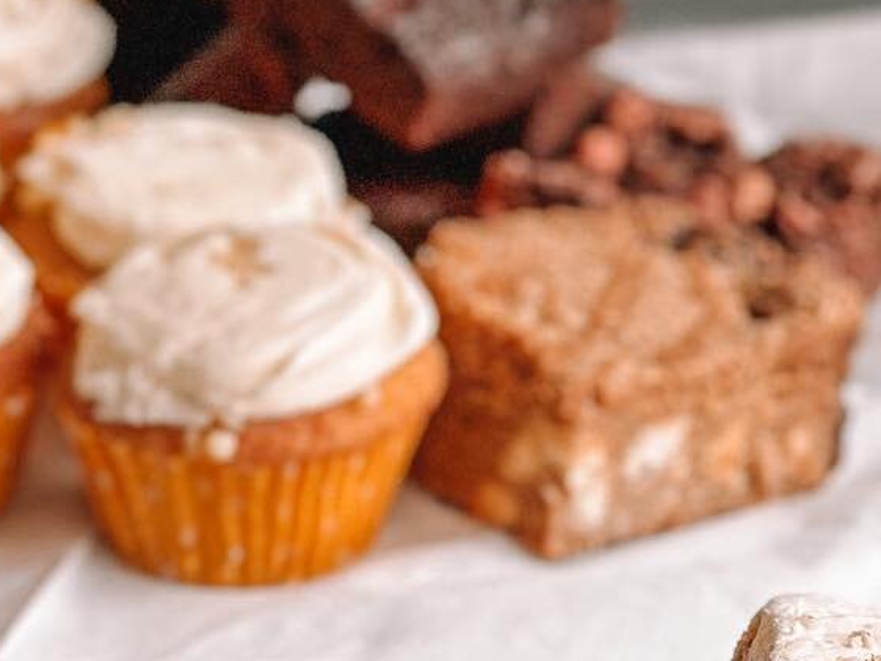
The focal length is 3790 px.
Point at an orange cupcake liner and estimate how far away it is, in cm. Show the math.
Position in the image: (237, 502)
Opposite edges: (90, 495), (392, 506)
Size in the image = √((392 − 90)² + (506 − 495)²) = 302 px
Actual size ≈ 5.4 cm
Depth = focal length × actual size ÷ size in the image = 3790 × 5.4 ÷ 302 = 67.8 cm
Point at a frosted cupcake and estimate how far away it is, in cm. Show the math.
Position in the image: (251, 400)
Opposite edges: (99, 527), (409, 268)
Size in the image = √((409 − 99)² + (527 − 268)²) = 404 px
Actual size ≈ 7.3 cm
Depth = focal length × actual size ÷ size in the image = 3790 × 7.3 ÷ 404 = 68.5 cm
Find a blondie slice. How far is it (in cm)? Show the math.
Position in the image: (630, 372)
Opposite edges: (452, 381), (848, 351)
Size in the image = √((848 − 452)² + (381 − 351)²) = 397 px
Actual size ≈ 7.6 cm
Depth = focal length × actual size ÷ size in the image = 3790 × 7.6 ÷ 397 = 72.6 cm
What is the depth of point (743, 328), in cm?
72.8
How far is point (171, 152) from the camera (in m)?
0.747
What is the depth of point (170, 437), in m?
0.676
